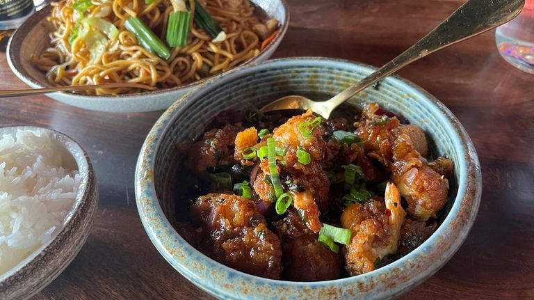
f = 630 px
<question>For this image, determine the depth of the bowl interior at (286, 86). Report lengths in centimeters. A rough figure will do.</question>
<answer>The depth is 37 centimeters.</answer>
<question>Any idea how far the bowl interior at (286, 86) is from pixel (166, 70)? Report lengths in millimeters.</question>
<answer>Looks like 140 millimeters.</answer>
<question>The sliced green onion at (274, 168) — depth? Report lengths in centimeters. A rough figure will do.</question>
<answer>About 30 centimeters from the camera.</answer>
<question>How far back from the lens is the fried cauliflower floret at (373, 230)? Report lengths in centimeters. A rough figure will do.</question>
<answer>Estimated at 29 centimeters.</answer>
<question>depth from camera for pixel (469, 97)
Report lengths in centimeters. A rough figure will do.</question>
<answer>I'd say 43 centimeters.</answer>
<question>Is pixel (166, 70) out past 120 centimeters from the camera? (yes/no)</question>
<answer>no</answer>
